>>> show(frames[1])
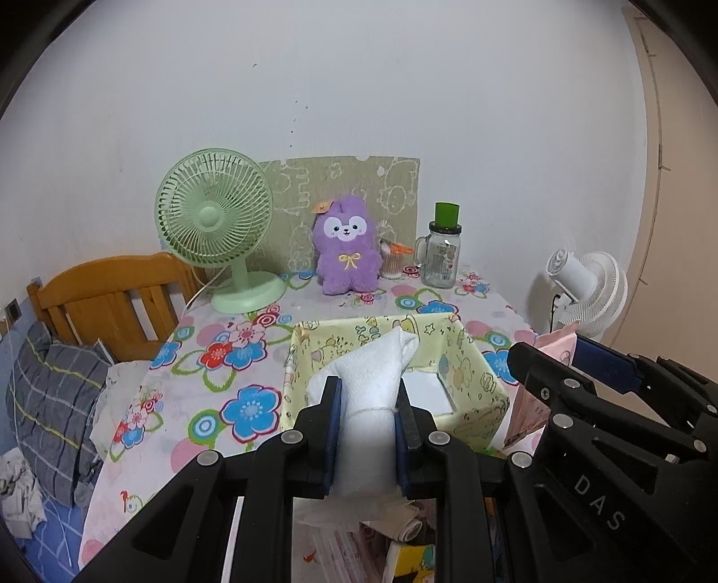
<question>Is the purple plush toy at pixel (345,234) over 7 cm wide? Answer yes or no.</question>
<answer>Yes.</answer>
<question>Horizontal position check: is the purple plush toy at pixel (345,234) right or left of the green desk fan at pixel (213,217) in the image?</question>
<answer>Right.</answer>
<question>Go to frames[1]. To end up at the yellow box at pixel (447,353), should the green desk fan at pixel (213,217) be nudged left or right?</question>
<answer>Right.</answer>
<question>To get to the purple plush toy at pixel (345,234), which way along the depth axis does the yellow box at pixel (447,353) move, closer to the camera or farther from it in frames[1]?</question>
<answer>Farther.</answer>
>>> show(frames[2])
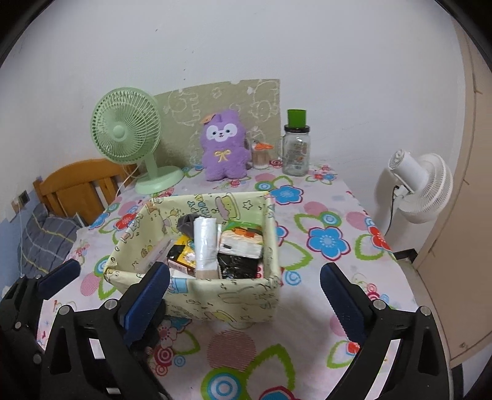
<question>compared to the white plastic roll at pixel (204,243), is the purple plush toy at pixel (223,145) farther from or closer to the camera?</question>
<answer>Farther.</answer>
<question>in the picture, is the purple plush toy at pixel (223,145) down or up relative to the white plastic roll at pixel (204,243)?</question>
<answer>Up.</answer>
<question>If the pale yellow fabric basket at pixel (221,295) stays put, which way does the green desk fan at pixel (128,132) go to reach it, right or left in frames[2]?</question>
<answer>Right.</answer>
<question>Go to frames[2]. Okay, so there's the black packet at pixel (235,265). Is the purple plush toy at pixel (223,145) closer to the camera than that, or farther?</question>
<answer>Farther.</answer>
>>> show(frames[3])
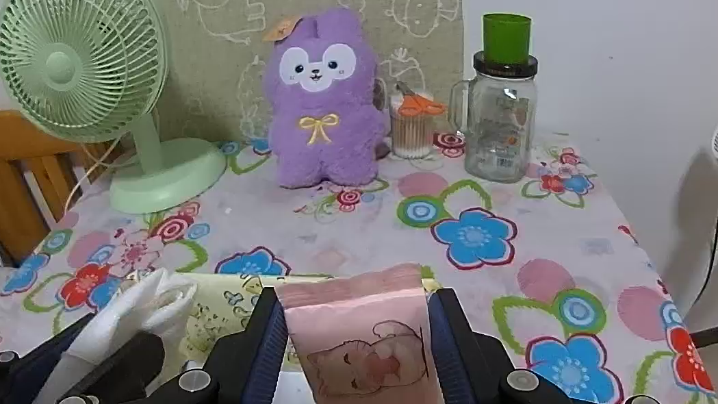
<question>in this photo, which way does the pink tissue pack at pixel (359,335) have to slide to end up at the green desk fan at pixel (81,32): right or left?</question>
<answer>Left.</answer>
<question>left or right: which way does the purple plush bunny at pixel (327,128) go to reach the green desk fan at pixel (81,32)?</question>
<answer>Left.</answer>
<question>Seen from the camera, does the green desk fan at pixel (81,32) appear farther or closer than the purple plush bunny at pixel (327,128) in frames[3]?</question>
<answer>Closer.</answer>
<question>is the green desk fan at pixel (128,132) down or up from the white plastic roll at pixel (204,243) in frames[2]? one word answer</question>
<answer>Up.</answer>
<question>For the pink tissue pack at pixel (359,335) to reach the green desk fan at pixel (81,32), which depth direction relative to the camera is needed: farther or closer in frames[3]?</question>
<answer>Farther.</answer>
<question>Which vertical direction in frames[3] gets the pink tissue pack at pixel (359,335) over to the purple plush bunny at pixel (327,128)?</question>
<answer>Up.</answer>
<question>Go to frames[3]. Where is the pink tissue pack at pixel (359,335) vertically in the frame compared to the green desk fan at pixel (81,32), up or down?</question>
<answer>Down.</answer>
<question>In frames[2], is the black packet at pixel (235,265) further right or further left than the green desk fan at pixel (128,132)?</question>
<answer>Right.</answer>
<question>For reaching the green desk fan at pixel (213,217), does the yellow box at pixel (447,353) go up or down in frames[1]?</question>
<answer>Up.</answer>
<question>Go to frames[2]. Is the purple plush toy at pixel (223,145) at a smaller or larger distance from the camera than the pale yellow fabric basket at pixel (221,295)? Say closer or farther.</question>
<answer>Farther.</answer>
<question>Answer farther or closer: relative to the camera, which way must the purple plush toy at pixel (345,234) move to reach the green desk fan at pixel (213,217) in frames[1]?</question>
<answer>Closer.</answer>
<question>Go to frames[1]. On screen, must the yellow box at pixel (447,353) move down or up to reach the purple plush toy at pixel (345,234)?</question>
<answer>Up.</answer>
